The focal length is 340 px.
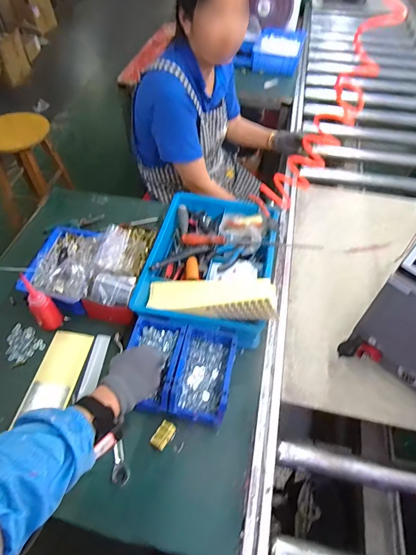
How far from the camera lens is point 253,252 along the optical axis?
830 millimetres

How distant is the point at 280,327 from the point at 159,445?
362mm

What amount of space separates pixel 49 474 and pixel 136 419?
237 millimetres

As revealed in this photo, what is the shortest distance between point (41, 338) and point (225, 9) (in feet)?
2.929

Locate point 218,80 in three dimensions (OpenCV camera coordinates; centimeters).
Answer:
(3.5, -64.0, 109.8)

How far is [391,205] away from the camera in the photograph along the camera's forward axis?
106.1 cm

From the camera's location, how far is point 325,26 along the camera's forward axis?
2.091m

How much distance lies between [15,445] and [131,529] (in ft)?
0.886

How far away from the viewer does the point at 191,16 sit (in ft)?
2.955

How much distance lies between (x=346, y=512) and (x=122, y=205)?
100.4cm

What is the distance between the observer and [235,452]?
1.987 feet

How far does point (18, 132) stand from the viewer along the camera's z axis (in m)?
1.423

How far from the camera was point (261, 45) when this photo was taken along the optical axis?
5.240ft

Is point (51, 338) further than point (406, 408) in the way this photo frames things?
Yes

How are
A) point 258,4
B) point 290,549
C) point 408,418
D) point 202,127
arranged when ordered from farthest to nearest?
point 258,4, point 202,127, point 408,418, point 290,549

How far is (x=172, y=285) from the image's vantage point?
766mm

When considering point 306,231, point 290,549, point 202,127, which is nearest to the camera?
point 290,549

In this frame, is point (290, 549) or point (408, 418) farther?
point (408, 418)

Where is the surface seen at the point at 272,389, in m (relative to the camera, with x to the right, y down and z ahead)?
(0.131, 0.230, 0.693)

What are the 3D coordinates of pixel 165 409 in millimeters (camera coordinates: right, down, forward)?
(-77, 238, 610)

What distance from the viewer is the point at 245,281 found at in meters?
0.772

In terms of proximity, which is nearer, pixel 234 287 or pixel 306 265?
pixel 234 287

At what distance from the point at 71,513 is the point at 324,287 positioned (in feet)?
2.285
